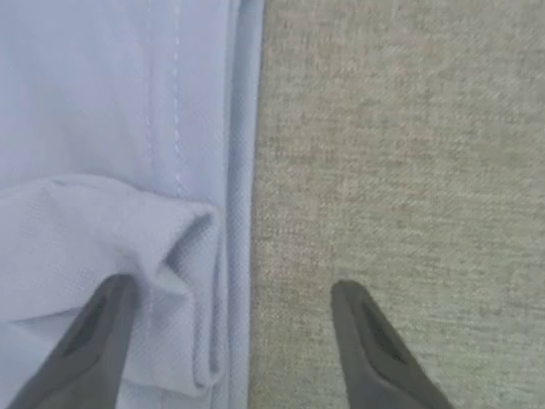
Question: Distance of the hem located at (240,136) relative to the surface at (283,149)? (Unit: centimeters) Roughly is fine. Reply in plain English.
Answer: The Euclidean distance from the surface at (283,149) to the hem located at (240,136) measures 1 cm.

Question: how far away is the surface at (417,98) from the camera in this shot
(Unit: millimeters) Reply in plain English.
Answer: The z-distance from the camera to the surface at (417,98) is 111 mm.

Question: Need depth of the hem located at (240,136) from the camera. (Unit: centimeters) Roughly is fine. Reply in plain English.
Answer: The hem located at (240,136) is at a depth of 11 cm.

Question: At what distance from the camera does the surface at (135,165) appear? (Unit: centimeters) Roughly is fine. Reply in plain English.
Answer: Along the camera's viewing axis, the surface at (135,165) is 11 cm out.

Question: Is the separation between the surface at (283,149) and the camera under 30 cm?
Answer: yes

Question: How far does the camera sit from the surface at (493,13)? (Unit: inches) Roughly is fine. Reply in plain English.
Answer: Measured from the camera, the surface at (493,13) is 4 in away.

